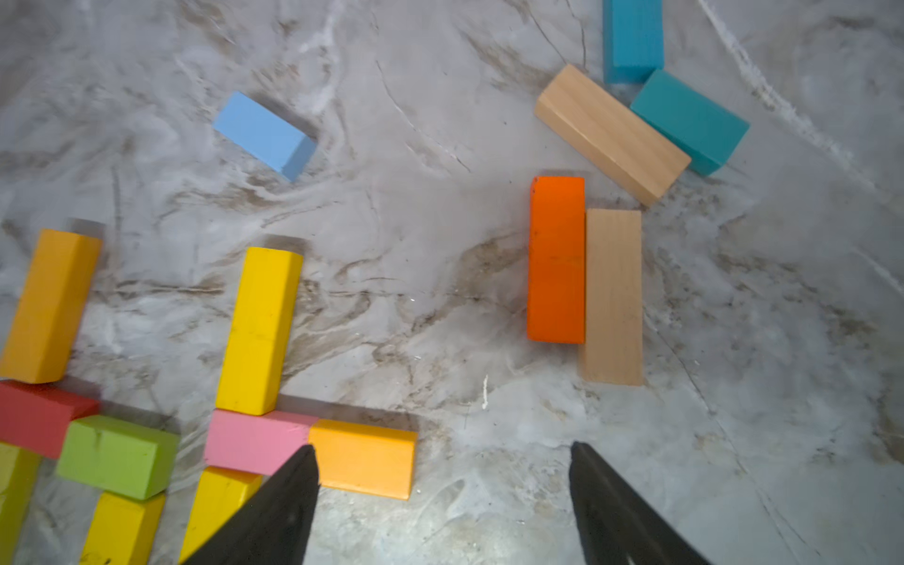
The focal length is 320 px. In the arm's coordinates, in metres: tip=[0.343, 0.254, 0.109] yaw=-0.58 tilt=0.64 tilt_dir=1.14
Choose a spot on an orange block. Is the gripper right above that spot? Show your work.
Orange block: pixel (555, 259)
Going straight down, the gripper lands at: (464, 402)
Error right in the image: about 0.052 m
Error up in the image: about 0.075 m
Image right, in the arm's axes = (cos(yaw), sin(yaw)) = (cos(-0.58), sin(-0.58)) = (0.836, -0.548)
Image up, in the arm's axes = (-sin(yaw), cos(yaw)) = (0.548, 0.836)
Move = error right * image right + error up * image up = 0.052 * (0.836, -0.548) + 0.075 * (0.548, 0.836) = (0.085, 0.034) m
Target = tip + move = (0.343, 0.254) + (0.085, 0.034) = (0.428, 0.288) m
Distance to move = sqrt(0.085^2 + 0.034^2) = 0.092 m
Lined up (within 0.02 m)? 0.092 >= 0.02, so no
